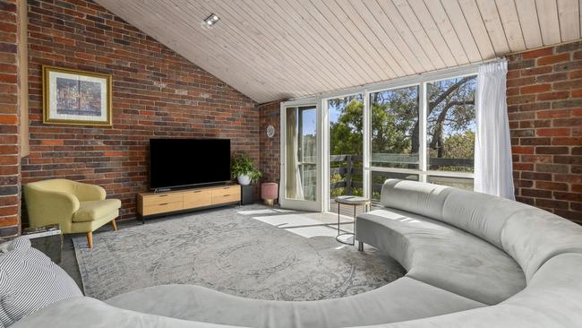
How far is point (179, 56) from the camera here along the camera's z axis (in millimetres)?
5297

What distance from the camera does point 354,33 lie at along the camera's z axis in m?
3.41

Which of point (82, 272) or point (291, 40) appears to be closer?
point (82, 272)

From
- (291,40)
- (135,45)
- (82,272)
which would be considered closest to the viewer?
(82,272)

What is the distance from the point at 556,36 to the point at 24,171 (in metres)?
6.15

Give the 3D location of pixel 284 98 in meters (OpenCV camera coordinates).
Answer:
(-0.13, -1.28, 5.83)

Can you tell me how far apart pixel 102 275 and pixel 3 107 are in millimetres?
1575

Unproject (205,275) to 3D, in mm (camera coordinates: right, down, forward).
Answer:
(-777, 1013, 2721)

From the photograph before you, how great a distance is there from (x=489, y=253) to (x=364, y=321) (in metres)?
1.31

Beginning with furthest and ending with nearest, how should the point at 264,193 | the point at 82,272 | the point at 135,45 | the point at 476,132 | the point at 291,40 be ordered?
the point at 264,193 → the point at 135,45 → the point at 291,40 → the point at 476,132 → the point at 82,272

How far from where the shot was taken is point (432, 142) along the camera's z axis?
3.94m

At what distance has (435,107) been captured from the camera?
3.90 metres

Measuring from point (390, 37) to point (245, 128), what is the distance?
366 cm

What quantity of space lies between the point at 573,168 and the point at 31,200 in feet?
18.5

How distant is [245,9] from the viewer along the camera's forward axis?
356cm

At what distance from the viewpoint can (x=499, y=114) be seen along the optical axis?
311 centimetres

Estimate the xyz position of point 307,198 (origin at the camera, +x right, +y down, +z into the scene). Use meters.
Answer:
(0.31, 0.65, 5.64)

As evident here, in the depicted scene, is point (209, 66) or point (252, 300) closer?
point (252, 300)

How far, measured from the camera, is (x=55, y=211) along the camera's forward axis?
3.42m

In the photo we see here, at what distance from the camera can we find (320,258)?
3.09 m

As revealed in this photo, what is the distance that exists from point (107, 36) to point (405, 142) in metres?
4.69

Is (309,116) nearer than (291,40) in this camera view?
No

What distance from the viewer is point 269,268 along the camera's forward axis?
2857 millimetres
